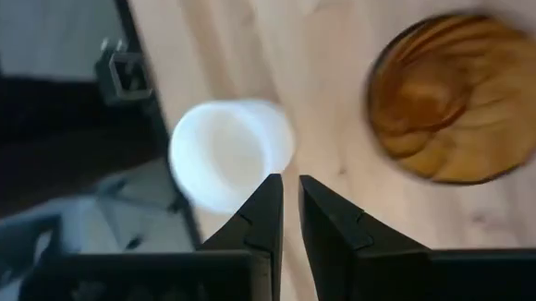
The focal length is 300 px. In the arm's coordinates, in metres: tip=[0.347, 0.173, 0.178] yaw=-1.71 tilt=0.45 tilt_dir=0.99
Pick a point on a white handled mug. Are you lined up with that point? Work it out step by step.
White handled mug: pixel (231, 147)
Where the gripper would land: (361, 124)
Offset right in the picture ≈ -0.117 m
Offset up in the picture ≈ -0.024 m
Picture right, in the arm's axes = (cos(yaw), sin(yaw)) = (cos(-1.71), sin(-1.71)) = (-0.139, -0.990)
Picture up, in the arm's axes = (-sin(yaw), cos(yaw)) = (0.990, -0.139)
Move = offset right * picture right + offset up * picture up = -0.117 * (-0.139, -0.990) + (-0.024) * (0.990, -0.139) = (-0.007, 0.119) m
Goal = tip + move = (0.347, 0.173) + (-0.007, 0.119) = (0.340, 0.292) m
Length of the move = sqrt((-0.007)^2 + 0.119^2) = 0.119 m
Lined up (within 0.02 m)? 0.119 >= 0.02, so no
